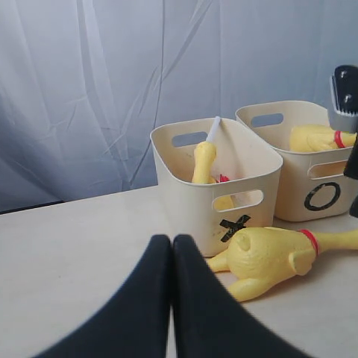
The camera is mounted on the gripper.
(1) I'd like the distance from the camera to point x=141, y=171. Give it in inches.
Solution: 37.0 inches
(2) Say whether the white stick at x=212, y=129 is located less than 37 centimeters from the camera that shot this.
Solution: No
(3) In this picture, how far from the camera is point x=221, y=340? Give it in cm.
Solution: 6.5 centimeters
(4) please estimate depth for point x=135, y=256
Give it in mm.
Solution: 604 millimeters
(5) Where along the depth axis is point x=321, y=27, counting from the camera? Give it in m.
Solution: 0.856 meters
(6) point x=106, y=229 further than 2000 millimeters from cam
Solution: No
